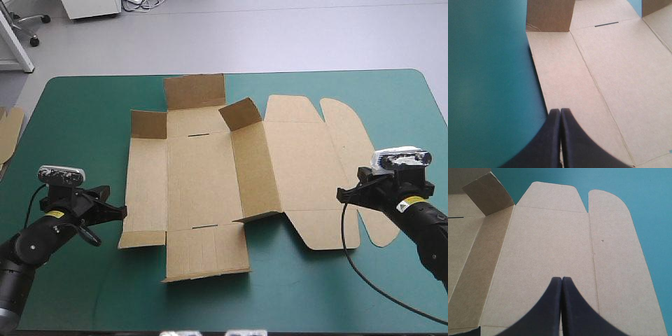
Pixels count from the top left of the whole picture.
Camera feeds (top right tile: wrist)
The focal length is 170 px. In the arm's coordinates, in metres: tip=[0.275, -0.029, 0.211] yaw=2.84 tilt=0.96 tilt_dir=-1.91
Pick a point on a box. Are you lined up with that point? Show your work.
Box: pixel (606, 70)
Where the gripper would land if it went straight down: (556, 153)
Offset right in the image ≈ 0.086 m
Offset up in the image ≈ 0.128 m
Image right, in the arm's axes = (cos(yaw), sin(yaw)) = (cos(2.84), sin(2.84)) = (-0.955, 0.297)
Image up, in the arm's axes = (-sin(yaw), cos(yaw)) = (-0.297, -0.955)
Move = offset right · image right + offset up · image up = 0.086 · (-0.955, 0.297) + 0.128 · (-0.297, -0.955) = (-0.120, -0.097) m
Goal = tip + move = (0.275, -0.029) + (-0.120, -0.097) = (0.155, -0.126) m
Length of the move = √((-0.120)² + (-0.097)²) = 0.154 m
Lined up (within 0.02 m)? 0.154 ≥ 0.02, so no
